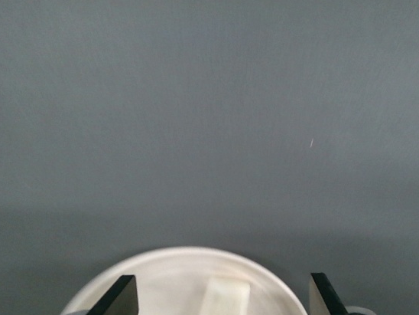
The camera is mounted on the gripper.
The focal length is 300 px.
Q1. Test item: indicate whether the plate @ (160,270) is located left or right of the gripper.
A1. left

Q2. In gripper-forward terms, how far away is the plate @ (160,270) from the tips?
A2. 5.7 cm

